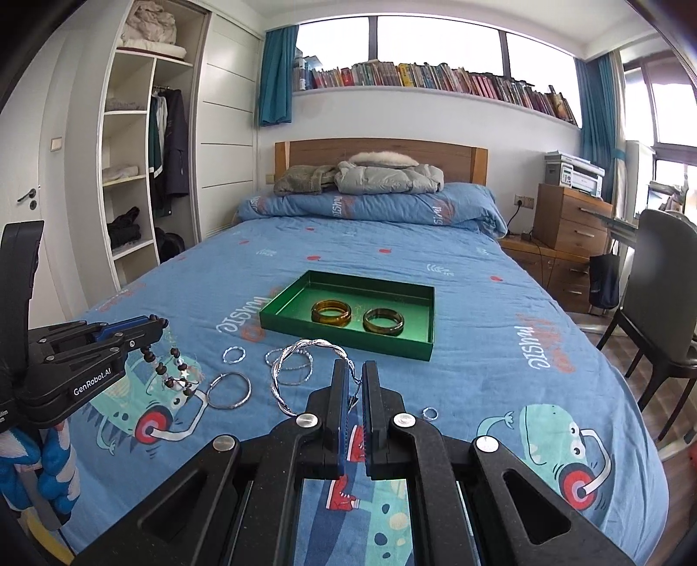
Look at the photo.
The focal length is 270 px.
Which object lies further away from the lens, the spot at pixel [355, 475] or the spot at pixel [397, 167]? the spot at pixel [397, 167]
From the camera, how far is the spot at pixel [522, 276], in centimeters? 79 cm
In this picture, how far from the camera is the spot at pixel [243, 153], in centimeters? 176 cm
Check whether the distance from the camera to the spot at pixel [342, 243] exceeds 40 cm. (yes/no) yes
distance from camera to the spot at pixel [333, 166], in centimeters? 154 cm
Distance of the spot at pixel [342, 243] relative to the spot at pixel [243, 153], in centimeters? 145 cm
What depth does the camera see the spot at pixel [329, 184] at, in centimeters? 146 cm
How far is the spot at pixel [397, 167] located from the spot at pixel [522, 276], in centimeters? 104 cm
